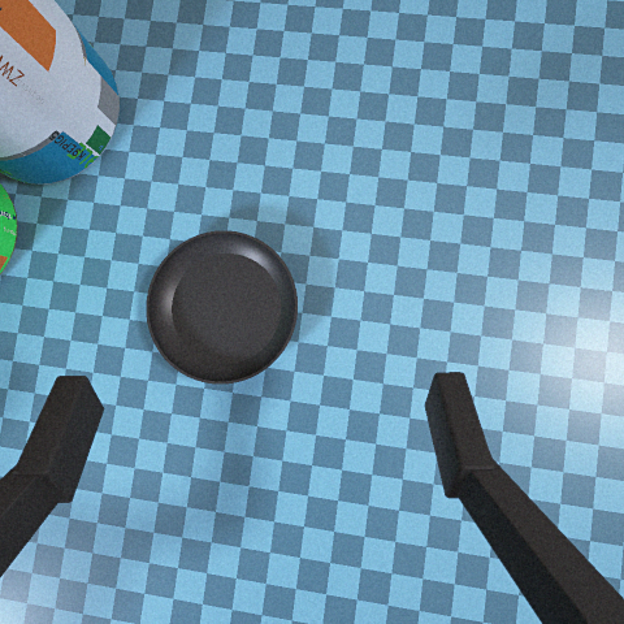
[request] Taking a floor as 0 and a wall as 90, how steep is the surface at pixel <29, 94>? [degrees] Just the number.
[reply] 90
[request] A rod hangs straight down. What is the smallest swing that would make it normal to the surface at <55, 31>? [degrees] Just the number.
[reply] 90
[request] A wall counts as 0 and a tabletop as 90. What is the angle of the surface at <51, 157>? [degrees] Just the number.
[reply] 0
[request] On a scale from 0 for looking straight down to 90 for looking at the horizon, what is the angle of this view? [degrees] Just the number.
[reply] 6
